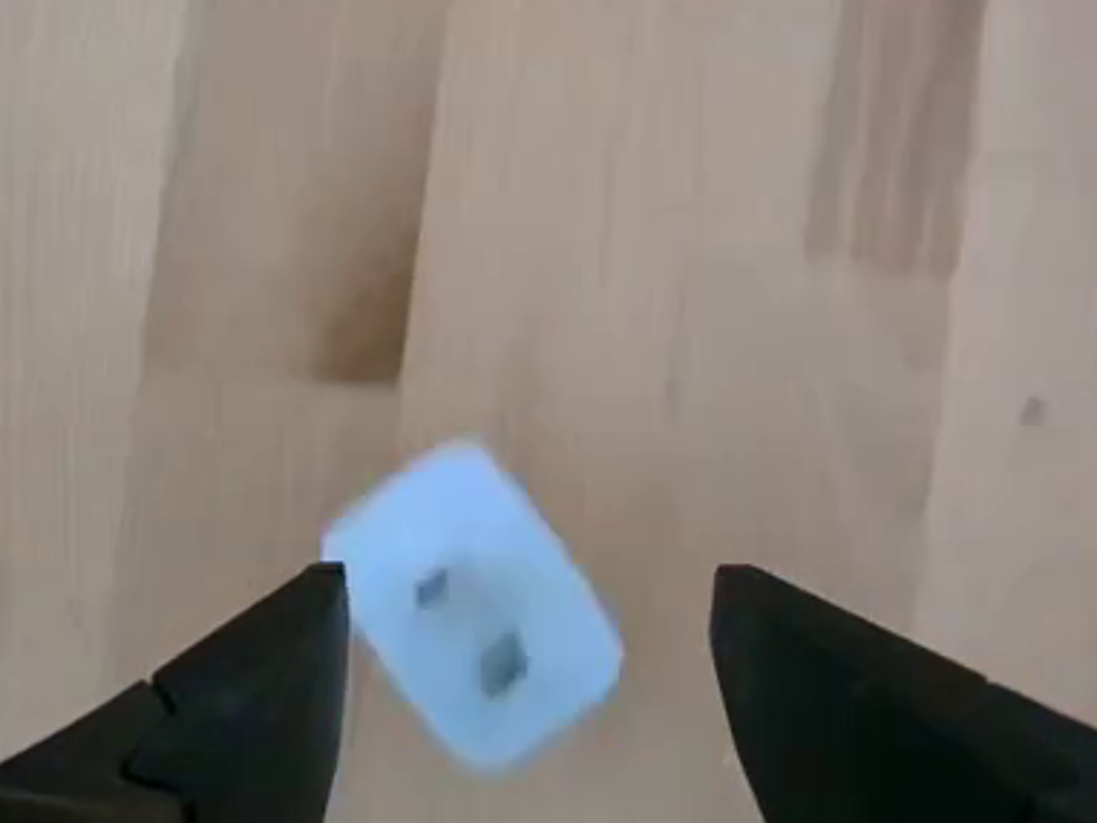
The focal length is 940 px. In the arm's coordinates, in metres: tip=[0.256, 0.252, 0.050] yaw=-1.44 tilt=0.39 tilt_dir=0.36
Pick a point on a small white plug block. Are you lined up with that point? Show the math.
Small white plug block: at (473, 614)
Spot straight below the gripper: (523, 553)
Gap right in the image ≈ -0.008 m
Gap up in the image ≈ -0.010 m
Image right, in the arm's axes = (cos(yaw), sin(yaw)) = (cos(-1.44), sin(-1.44)) = (0.130, -0.991)
Image up, in the arm's axes = (-sin(yaw), cos(yaw)) = (0.991, 0.130)
Move = gap right × image right + gap up × image up = -0.008 × (0.130, -0.991) + (-0.010) × (0.991, 0.130) = (-0.011, 0.007) m
Target = tip + move = (0.256, 0.252) + (-0.011, 0.007) = (0.245, 0.259) m
Length of the move = √((-0.011)² + 0.007²) = 0.013 m
Lined up (within 0.02 m)? 0.013 < 0.02, so yes
